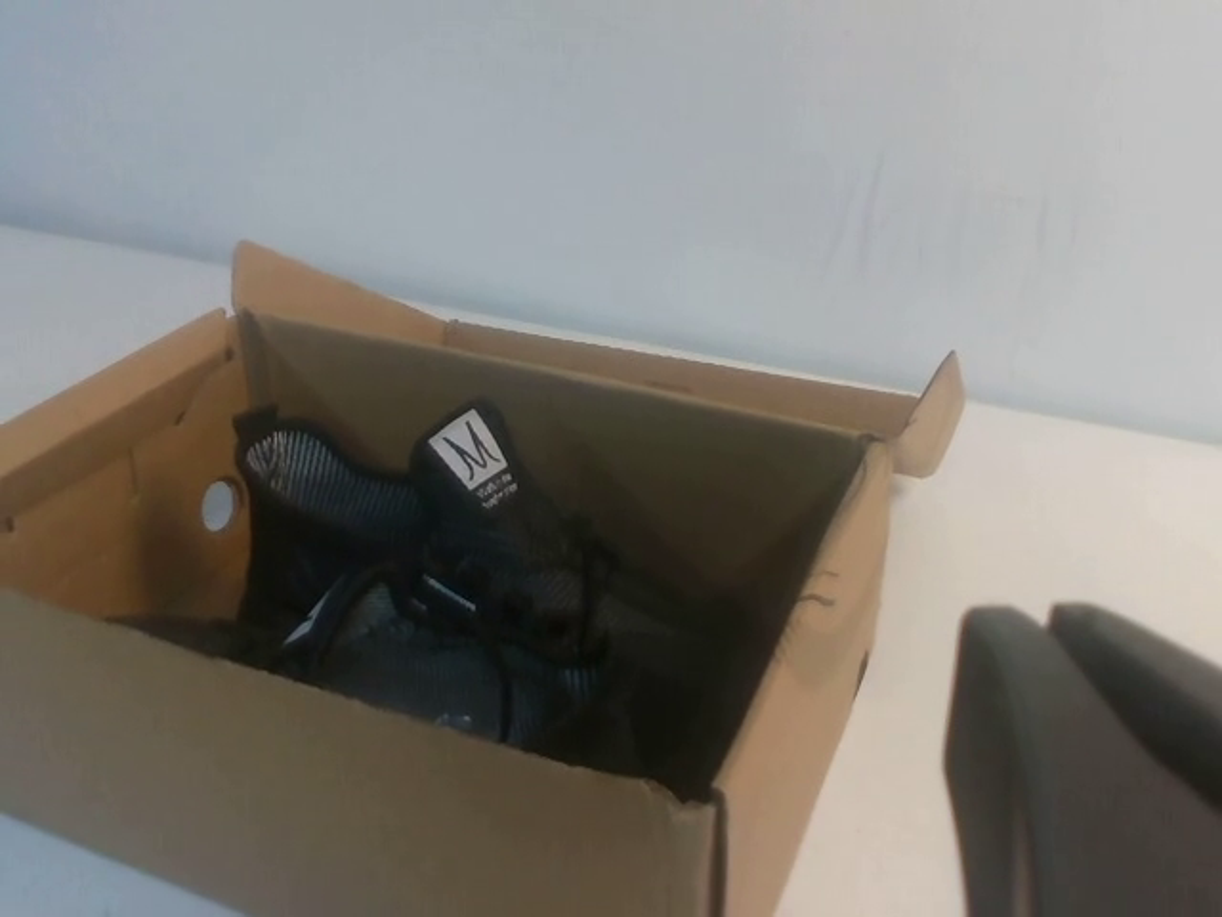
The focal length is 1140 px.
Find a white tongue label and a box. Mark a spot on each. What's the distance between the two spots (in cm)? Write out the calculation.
White tongue label: at (464, 444), depth ≈ 45.5 cm
Box: at (273, 793), depth ≈ 34.7 cm
Gap in the image plane ≈ 11.7 cm
Depth gap = 45.5 − 34.7 = 10.8 cm
Distance = √(gap in the image plane² + depth gap²) = √(11.7² + 10.8²) = 15.9 cm
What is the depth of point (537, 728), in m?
0.406
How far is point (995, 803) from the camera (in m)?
0.104
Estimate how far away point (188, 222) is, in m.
0.991
